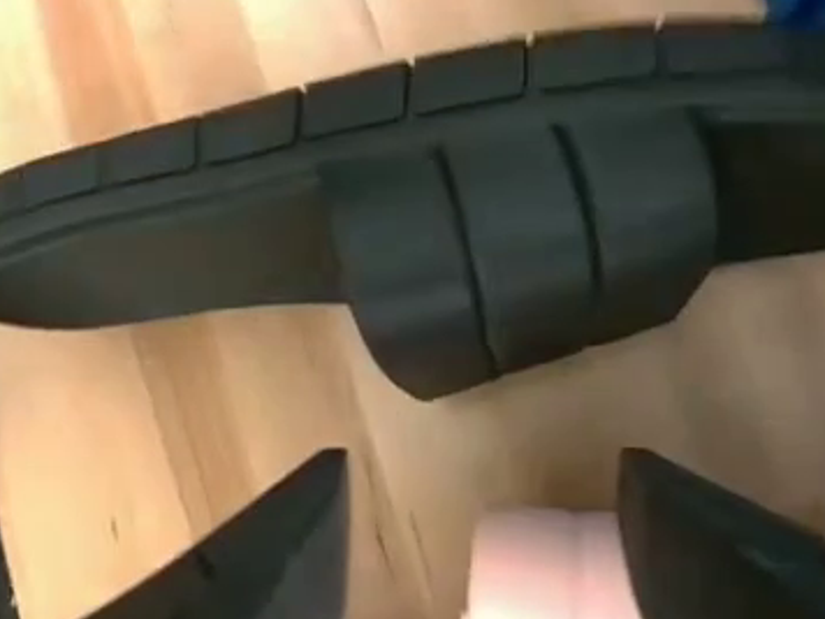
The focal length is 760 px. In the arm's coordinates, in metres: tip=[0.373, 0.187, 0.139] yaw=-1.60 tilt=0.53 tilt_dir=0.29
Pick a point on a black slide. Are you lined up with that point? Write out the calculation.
Black slide: pixel (457, 193)
Where the gripper would land: (539, 467)
Error right in the image: about -0.012 m
Error up in the image: about 0.058 m
Image right, in the arm's axes = (cos(yaw), sin(yaw)) = (cos(-1.60), sin(-1.60)) = (-0.029, -1.000)
Image up, in the arm's axes = (-sin(yaw), cos(yaw)) = (1.000, -0.029)
Move = error right * image right + error up * image up = -0.012 * (-0.029, -1.000) + 0.058 * (1.000, -0.029) = (0.058, 0.010) m
Target = tip + move = (0.373, 0.187) + (0.058, 0.010) = (0.431, 0.197) m
Distance to move = sqrt(0.058^2 + 0.010^2) = 0.059 m
Lined up (within 0.02 m)? 0.059 >= 0.02, so no
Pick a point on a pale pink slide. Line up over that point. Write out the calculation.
Pale pink slide: pixel (561, 599)
Where the gripper would land: (539, 467)
Error right in the image: about 0.008 m
Error up in the image: about -0.026 m
Image right, in the arm's axes = (cos(yaw), sin(yaw)) = (cos(-1.60), sin(-1.60)) = (-0.029, -1.000)
Image up, in the arm's axes = (-sin(yaw), cos(yaw)) = (1.000, -0.029)
Move = error right * image right + error up * image up = 0.008 * (-0.029, -1.000) + (-0.026) * (1.000, -0.029) = (-0.026, -0.007) m
Target = tip + move = (0.373, 0.187) + (-0.026, -0.007) = (0.347, 0.180) m
Distance to move = sqrt((-0.026)^2 + (-0.007)^2) = 0.027 m
Lined up already (within 0.02 m)? 0.027 >= 0.02, so no
